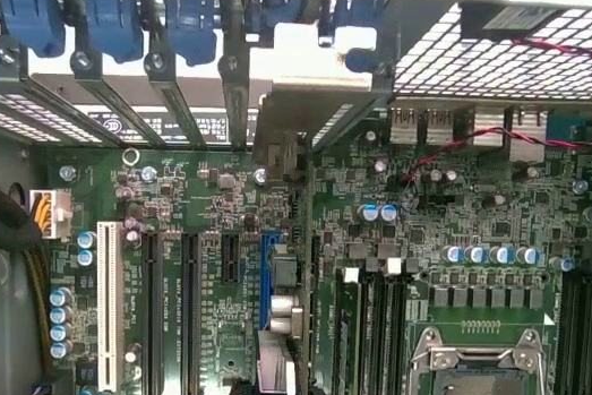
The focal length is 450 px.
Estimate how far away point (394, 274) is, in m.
0.230
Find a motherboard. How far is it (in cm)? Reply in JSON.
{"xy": [234, 256], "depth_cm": 22.8}
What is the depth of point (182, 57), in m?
0.116
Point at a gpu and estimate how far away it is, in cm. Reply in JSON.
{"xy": [275, 379], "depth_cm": 13.4}
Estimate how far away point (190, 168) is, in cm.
23.2
